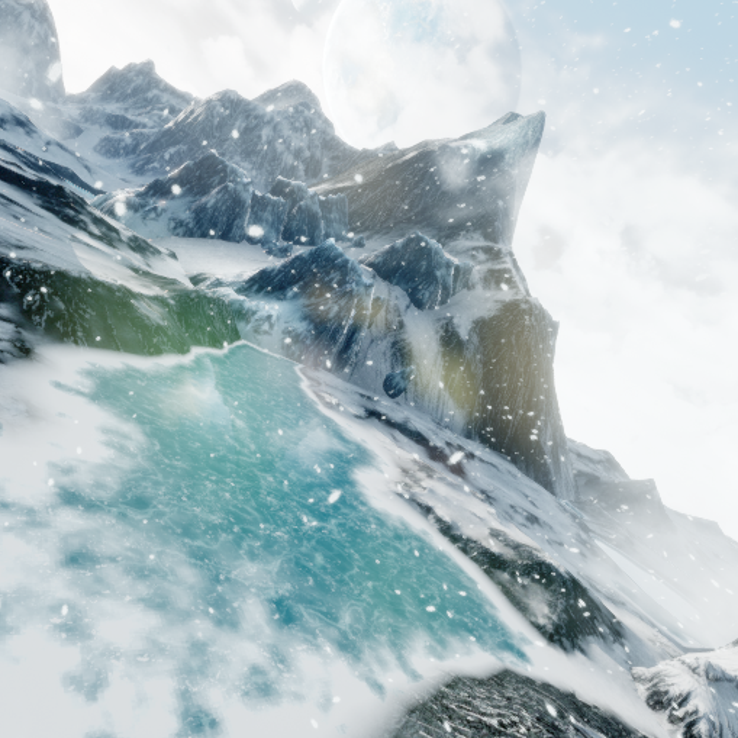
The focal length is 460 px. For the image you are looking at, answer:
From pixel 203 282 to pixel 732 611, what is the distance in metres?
30.9

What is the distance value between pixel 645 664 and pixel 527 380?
70.7 feet

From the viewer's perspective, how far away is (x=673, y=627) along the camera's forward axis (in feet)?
52.2

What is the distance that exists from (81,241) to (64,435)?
44.2 ft

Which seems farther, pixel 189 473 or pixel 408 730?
pixel 189 473

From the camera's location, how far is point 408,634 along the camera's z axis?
283 inches

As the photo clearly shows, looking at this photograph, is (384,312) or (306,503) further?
(384,312)

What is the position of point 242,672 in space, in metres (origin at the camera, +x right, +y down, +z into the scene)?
(-1.36, 3.27, 5.02)

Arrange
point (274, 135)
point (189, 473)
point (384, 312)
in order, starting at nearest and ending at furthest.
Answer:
point (189, 473) < point (384, 312) < point (274, 135)

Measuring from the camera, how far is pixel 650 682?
9.28 metres

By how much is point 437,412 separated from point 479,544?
1465cm

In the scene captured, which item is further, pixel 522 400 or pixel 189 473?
pixel 522 400

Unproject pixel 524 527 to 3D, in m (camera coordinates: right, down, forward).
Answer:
(5.42, 5.49, 15.99)

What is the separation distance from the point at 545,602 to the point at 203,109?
83549 millimetres

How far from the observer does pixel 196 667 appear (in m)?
4.77

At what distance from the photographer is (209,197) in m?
32.2

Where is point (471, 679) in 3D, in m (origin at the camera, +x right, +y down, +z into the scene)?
(1.48, 4.43, 6.55)

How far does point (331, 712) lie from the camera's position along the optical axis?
5.02 meters

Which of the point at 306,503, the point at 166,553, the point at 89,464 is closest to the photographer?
the point at 166,553

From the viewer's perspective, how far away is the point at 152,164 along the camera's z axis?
223 feet

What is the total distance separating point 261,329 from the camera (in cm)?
2086

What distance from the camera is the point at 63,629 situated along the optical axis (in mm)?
4395

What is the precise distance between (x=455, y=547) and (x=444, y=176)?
4505cm
